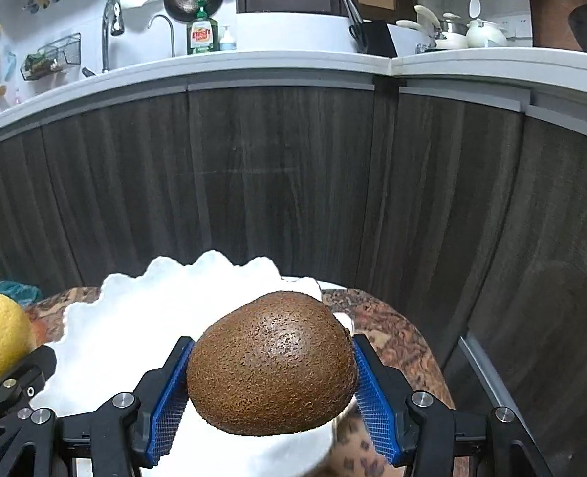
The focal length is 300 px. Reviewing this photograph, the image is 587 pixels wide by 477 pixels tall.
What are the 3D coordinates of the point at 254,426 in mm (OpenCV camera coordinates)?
(-10, 54, 75)

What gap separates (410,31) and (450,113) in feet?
2.766

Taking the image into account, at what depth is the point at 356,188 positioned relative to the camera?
69.5 cm

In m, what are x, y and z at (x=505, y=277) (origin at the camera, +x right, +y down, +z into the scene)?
(0.270, 0.044, 0.313)

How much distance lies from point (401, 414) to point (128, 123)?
69.8 centimetres

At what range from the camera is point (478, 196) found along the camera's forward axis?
35.9 cm

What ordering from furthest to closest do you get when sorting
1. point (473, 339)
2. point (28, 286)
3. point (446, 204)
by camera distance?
point (28, 286) > point (446, 204) > point (473, 339)

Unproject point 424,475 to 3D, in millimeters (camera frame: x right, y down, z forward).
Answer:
(29, 49, 45)

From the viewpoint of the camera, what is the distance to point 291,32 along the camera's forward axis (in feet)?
3.134

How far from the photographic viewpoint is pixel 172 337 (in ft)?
0.991

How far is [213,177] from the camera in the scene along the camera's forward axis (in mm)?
646

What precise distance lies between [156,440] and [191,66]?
0.626m

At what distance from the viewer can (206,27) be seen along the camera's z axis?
2.730 feet

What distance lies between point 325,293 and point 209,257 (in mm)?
155

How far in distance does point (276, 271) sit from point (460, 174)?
0.308m

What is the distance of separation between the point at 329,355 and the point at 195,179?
2.061ft

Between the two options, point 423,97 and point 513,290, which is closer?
point 513,290

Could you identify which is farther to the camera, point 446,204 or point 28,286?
point 28,286

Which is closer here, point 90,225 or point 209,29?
point 90,225

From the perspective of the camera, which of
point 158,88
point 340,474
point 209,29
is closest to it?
point 340,474

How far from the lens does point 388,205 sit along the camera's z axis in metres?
0.687

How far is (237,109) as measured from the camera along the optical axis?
58.5cm

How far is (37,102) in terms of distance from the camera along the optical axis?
46.7cm
